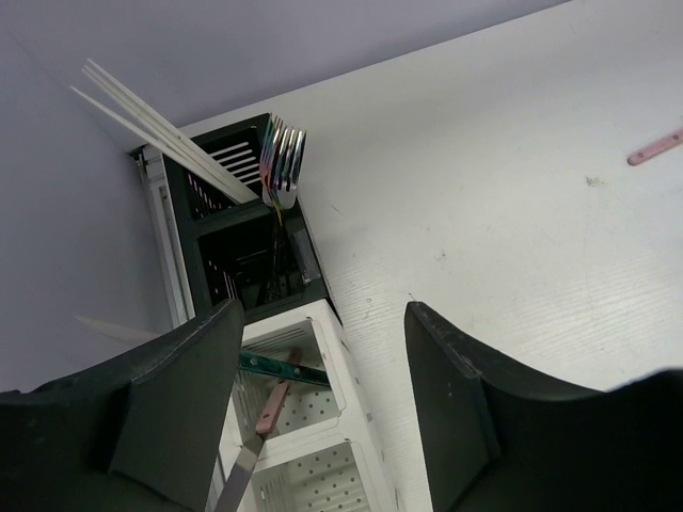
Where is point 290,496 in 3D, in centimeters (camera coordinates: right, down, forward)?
(-4.1, 20.8, 36.7)

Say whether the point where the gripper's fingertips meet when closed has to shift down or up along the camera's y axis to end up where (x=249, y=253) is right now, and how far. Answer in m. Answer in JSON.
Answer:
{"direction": "up", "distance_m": 0.026}

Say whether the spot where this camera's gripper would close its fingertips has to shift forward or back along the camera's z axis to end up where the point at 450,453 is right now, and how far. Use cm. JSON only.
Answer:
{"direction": "back", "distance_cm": 5.8}

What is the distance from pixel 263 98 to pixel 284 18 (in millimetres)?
119

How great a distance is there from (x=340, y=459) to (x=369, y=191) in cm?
29.1

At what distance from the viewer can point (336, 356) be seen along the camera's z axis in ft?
1.010

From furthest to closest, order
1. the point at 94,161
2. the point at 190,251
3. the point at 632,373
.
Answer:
the point at 94,161 > the point at 632,373 > the point at 190,251

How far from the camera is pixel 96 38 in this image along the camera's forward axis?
416 millimetres

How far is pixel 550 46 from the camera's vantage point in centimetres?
53.5

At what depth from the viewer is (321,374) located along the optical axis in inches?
14.39

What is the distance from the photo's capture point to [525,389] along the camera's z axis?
7.0 cm

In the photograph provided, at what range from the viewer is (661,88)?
1.633 feet

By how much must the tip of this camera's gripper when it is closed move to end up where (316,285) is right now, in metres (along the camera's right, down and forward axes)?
(-0.011, 0.001, 0.180)

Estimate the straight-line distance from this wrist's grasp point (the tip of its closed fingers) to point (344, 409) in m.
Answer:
0.170

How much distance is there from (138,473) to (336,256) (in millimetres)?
404

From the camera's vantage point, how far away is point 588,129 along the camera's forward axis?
49.1 centimetres

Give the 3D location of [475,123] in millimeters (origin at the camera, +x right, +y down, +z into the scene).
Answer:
(170, -171, 510)

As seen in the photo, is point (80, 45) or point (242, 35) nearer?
point (80, 45)

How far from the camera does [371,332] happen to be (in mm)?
443

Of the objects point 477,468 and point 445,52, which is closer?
point 477,468

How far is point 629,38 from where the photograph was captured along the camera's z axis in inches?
20.67

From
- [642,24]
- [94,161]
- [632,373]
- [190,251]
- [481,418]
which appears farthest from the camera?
[642,24]

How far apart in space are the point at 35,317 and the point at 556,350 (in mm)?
456

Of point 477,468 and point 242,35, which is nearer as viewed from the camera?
point 477,468

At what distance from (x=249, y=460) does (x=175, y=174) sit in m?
0.249

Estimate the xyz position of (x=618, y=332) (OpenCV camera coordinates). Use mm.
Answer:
(283, 70, 415)

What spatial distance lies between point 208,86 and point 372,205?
254 millimetres
